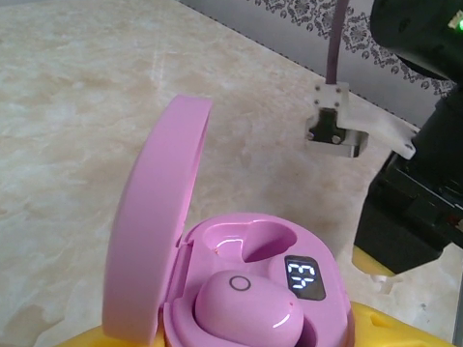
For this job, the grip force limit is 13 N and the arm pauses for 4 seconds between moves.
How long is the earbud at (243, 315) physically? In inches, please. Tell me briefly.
Around 0.8 inches long.
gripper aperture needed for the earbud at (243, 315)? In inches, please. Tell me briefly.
The earbud at (243, 315): about 0.5 inches.
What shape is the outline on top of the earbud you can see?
It is a small circle.
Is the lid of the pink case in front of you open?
Yes, it's open.
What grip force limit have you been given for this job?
My grip force limit for this job is 13 N.
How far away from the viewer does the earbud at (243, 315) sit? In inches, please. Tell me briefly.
About 2.7 inches.
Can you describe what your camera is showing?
An open pink earbud case with one pink earbud and a lit number display sits between yellow pieces at the bottom edge, above a cream marbled surface, with black equipment on the right.
